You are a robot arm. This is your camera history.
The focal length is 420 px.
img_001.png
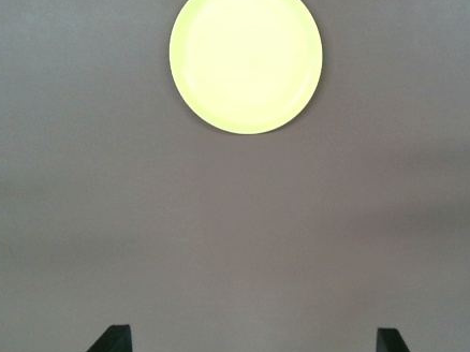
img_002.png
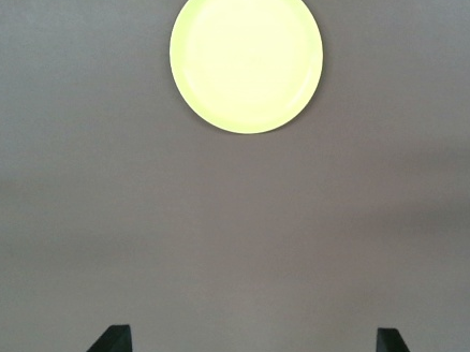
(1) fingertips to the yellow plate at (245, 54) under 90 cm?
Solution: yes
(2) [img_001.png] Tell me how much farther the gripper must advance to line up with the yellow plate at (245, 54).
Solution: 37.4 cm
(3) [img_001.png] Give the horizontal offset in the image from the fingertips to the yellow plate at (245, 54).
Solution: left by 3.5 cm
